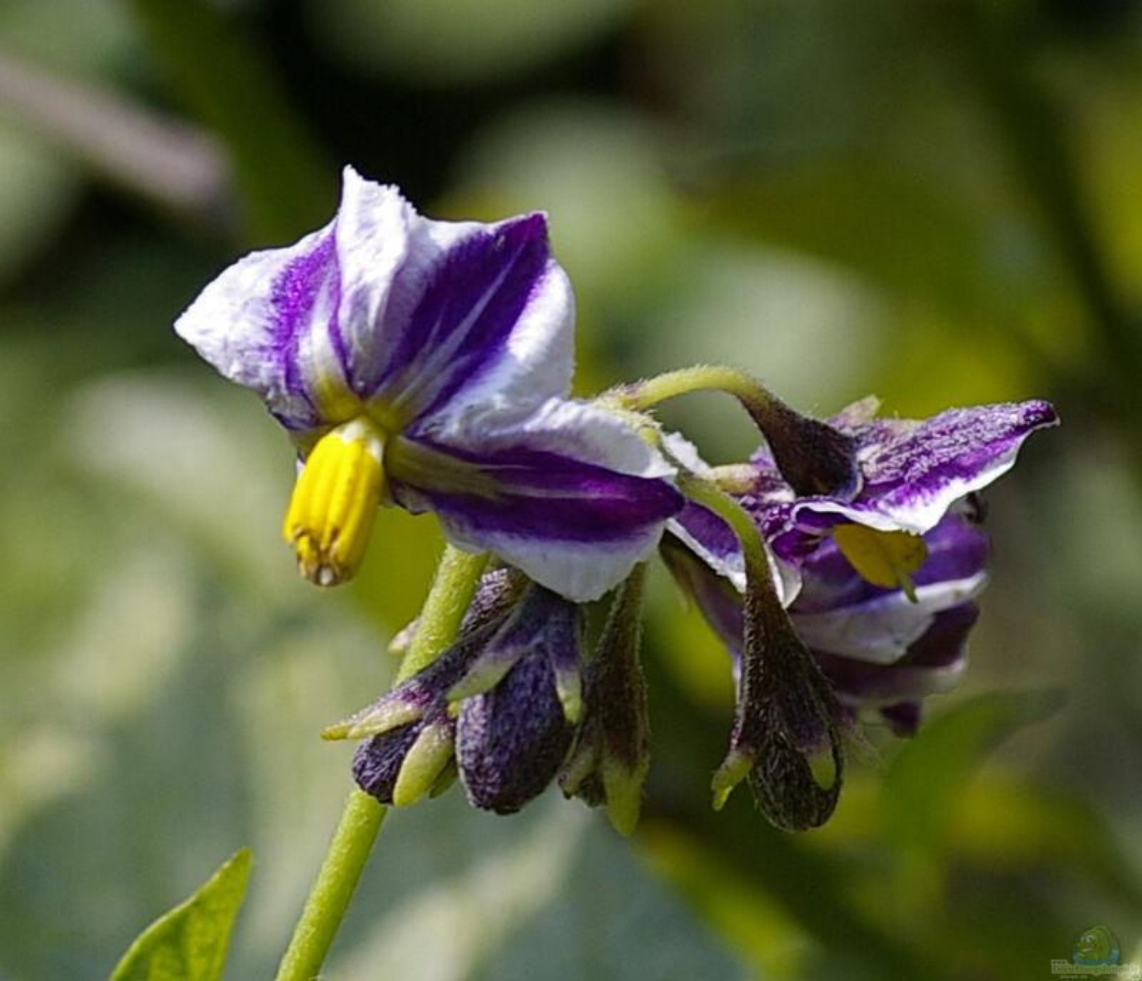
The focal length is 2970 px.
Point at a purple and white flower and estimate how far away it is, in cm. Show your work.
Pixel: (433, 394)
Endpoints: (244, 257), (651, 549)
Apparent span = sqrt((651 - 244)**2 + (549 - 257)**2) = 501 px
True span ~ 2.2 cm
Depth = focal length * true span / apparent span = 2970 * 2.2 / 501 = 13.0 cm
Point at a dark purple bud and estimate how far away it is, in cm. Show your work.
Pixel: (614, 717)
Endpoints: (611, 823), (637, 566)
Apparent span = sqrt((637 - 611)**2 + (823 - 566)**2) = 258 px
True span ~ 1.2 cm
Depth = focal length * true span / apparent span = 2970 * 1.2 / 258 = 13.8 cm
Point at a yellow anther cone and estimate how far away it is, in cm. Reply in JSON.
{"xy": [336, 503], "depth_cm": 12.9}
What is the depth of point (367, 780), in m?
0.134
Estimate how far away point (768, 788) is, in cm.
13.7
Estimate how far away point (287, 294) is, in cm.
13.1
